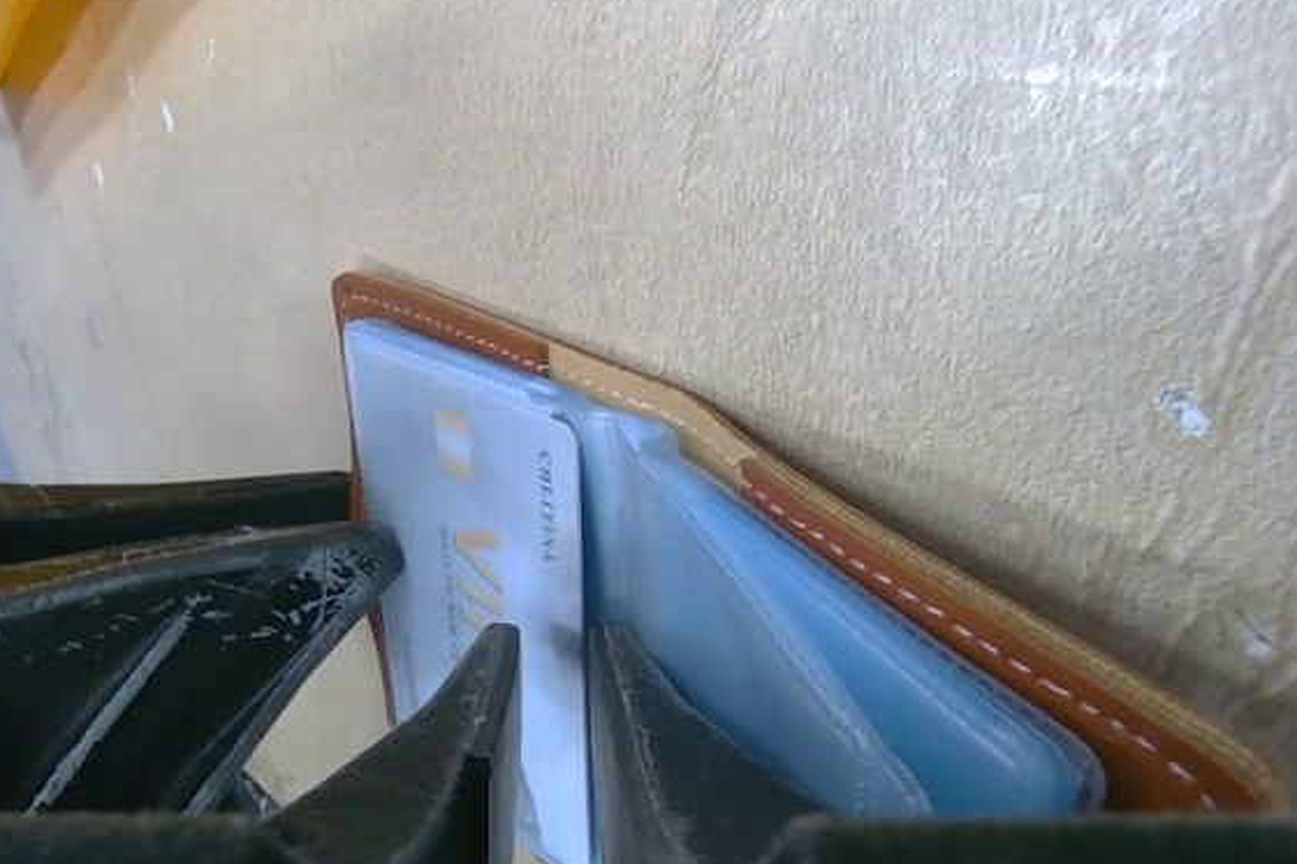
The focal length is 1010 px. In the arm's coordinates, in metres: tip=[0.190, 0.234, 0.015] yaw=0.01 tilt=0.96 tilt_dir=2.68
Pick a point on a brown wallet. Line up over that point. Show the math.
Brown wallet: at (1180, 765)
Going straight down, the gripper lands at: (558, 640)
Error right in the picture ≈ 0.079 m
Error up in the picture ≈ 0.028 m, after correcting for the viewing angle (in raw pixels, the point is below the landing spot)
Picture right, in the arm's axes = (cos(yaw), sin(yaw)) = (cos(0.01), sin(0.01)) = (1.000, 0.010)
Picture up, in the arm's axes = (-sin(yaw), cos(yaw)) = (-0.010, 1.000)
Move = error right · picture right + error up · picture up = 0.079 · (1.000, 0.010) + 0.028 · (-0.010, 1.000) = (0.079, 0.029) m
Target = tip + move = (0.190, 0.234) + (0.079, 0.029) = (0.269, 0.263) m
Distance to move = √(0.079² + 0.029²) = 0.084 m
Lined up already (within 0.02 m)? 0.084 ≥ 0.02, so no
